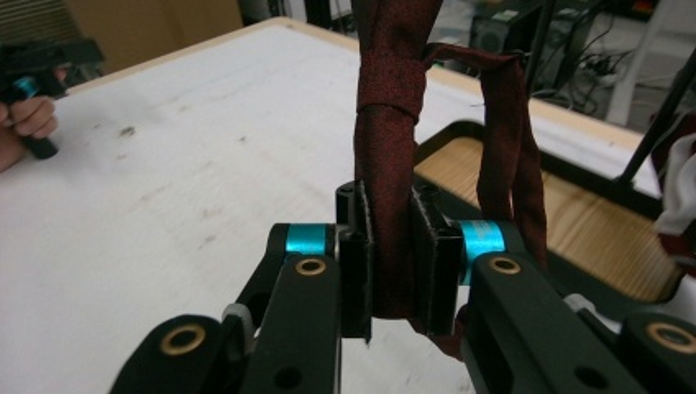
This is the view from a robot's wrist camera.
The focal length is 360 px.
Looking at this photo, would you say the wooden-bottomed tray seen at (593,225) is nearer to the camera than the surface at (99,184)?
Answer: yes
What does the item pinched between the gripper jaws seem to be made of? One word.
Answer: Fabric
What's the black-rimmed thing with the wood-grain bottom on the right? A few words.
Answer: a tray
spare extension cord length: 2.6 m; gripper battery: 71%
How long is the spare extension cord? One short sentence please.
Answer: The spare extension cord is 2.6 m long.
Camera distance of the dark red necktie seen at (389,123) (cm)? No need to be exact.
Answer: Seen from the camera, the dark red necktie seen at (389,123) lies at a depth of 9 cm.
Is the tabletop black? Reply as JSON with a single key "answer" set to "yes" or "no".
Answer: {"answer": "no"}
